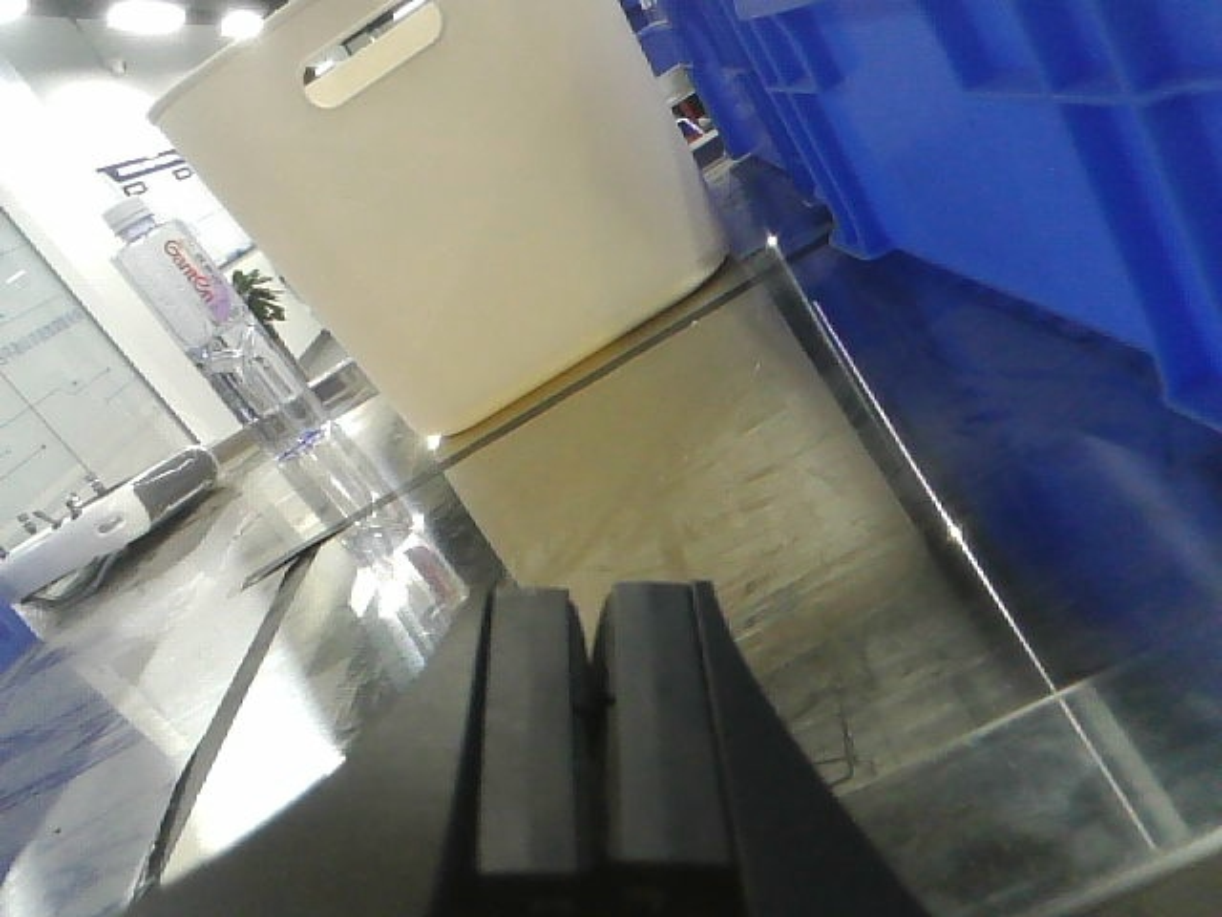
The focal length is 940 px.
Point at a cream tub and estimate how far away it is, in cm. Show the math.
Pixel: (478, 211)
Edges: (290, 285), (639, 44)
Apparent span = sqrt((639 - 290)**2 + (285 - 44)**2) = 424 px
True span ~ 22.5 cm
Distance from the camera = focal length * true span / apparent span = 940 * 22.5 / 424 = 49.9 cm
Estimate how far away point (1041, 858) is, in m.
0.15
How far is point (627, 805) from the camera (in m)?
0.08
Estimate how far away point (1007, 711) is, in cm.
18.4
